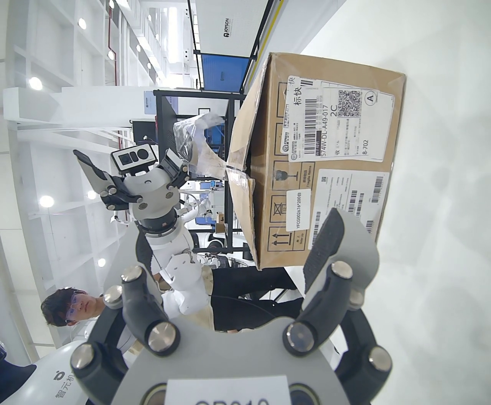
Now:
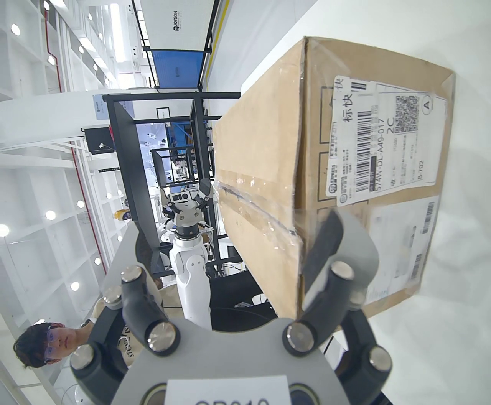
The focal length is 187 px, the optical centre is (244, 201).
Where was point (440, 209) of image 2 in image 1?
[391, 184]
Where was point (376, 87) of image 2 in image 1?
[321, 84]
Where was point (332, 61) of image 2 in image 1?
[287, 66]
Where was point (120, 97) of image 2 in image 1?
[167, 93]
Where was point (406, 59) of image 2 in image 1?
[350, 65]
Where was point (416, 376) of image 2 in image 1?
hidden
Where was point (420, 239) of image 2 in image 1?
[370, 207]
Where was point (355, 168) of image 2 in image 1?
[303, 137]
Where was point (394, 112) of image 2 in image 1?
[337, 101]
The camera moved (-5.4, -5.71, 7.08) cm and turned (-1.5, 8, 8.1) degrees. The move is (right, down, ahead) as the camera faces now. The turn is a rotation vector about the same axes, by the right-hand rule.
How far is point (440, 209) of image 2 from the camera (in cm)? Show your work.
In image 1: (391, 184)
Lens distortion: too large to triangulate
Depth ≈ 17.6 cm
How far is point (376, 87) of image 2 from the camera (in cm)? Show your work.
In image 1: (321, 84)
Lens distortion: too large to triangulate
Depth ≈ 11.9 cm
